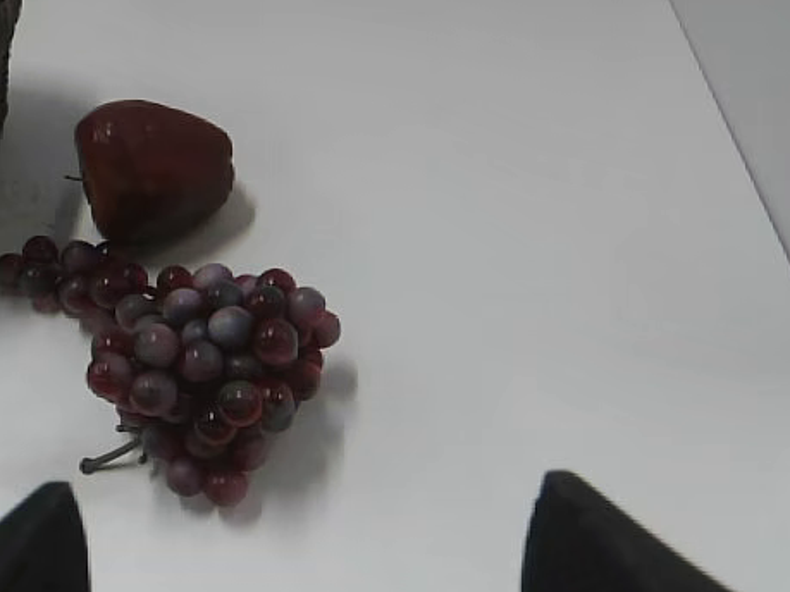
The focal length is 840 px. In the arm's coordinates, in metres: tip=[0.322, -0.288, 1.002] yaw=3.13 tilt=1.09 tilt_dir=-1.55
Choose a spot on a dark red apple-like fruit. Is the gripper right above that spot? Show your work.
Dark red apple-like fruit: pixel (154, 166)
Spot straight below the gripper: below the picture
Offset right in the picture ≈ -0.083 m
Offset up in the picture ≈ 0.296 m
Picture right, in the arm's axes = (cos(yaw), sin(yaw)) = (cos(3.13), sin(3.13)) = (-1.000, 0.012)
Picture up, in the arm's axes = (-sin(yaw), cos(yaw)) = (-0.012, -1.000)
Move = offset right * picture right + offset up * picture up = -0.083 * (-1.000, 0.012) + 0.296 * (-0.012, -1.000) = (0.079, -0.297) m
New position = tip + move = (0.322, -0.288) + (0.079, -0.297) = (0.401, -0.585) m
Length of the move = sqrt(0.079^2 + (-0.297)^2) = 0.307 m
Lined up (within 0.02 m)? 0.307 >= 0.02, so no
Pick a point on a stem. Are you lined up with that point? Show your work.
Stem: pixel (112, 456)
Spot straight below the gripper: below the picture
Offset right in the picture ≈ -0.100 m
Offset up in the picture ≈ 0.154 m
Picture right, in the arm's axes = (cos(yaw), sin(yaw)) = (cos(3.13), sin(3.13)) = (-1.000, 0.012)
Picture up, in the arm's axes = (-sin(yaw), cos(yaw)) = (-0.012, -1.000)
Move = offset right * picture right + offset up * picture up = -0.100 * (-1.000, 0.012) + 0.154 * (-0.012, -1.000) = (0.098, -0.155) m
New position = tip + move = (0.322, -0.288) + (0.098, -0.155) = (0.420, -0.443) m
Length of the move = sqrt(0.098^2 + (-0.155)^2) = 0.183 m
Lined up (within 0.02 m)? 0.183 >= 0.02, so no
